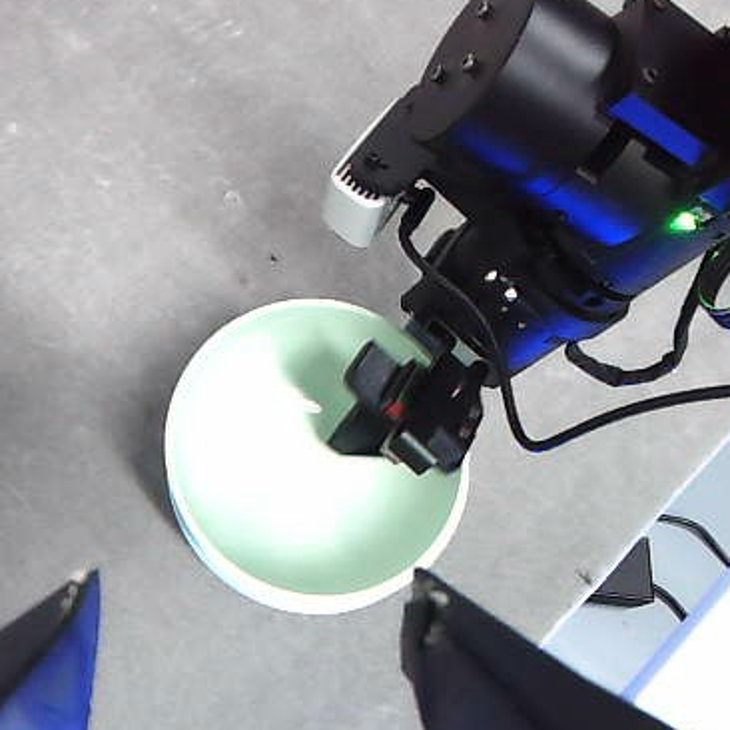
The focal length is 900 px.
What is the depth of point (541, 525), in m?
0.50
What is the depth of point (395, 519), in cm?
42.5
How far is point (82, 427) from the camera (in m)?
0.47
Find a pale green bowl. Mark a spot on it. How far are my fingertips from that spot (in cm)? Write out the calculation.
Where the fingertips would meet: pixel (253, 601), depth ≈ 13.3 cm
Pale green bowl: pixel (308, 527), depth ≈ 43.8 cm
Forward = object depth - fingertip depth = 43.8 - 13.3 = 30.5 cm
Right of the fingertips ≈ 2.6 cm
Down from the fingertips ≈ 2.6 cm
Distance = sqrt(forward^2 + right^2 + down^2) = sqrt(30.5^2 + 2.6^2 + 2.6^2) = 30.7 cm
